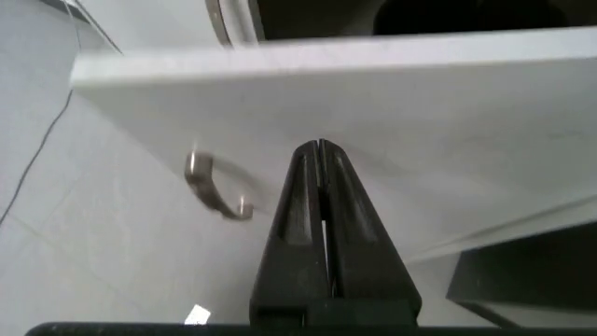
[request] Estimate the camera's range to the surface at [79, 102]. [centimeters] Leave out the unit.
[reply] 105.8
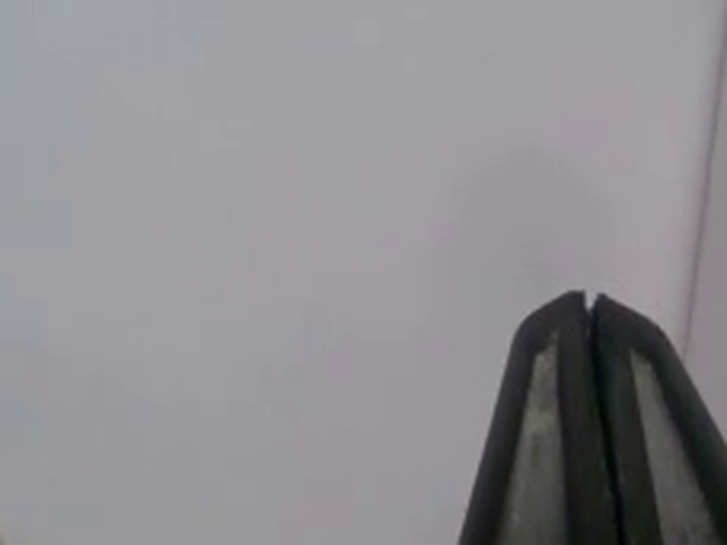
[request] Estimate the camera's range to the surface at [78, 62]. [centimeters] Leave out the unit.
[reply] 57.2
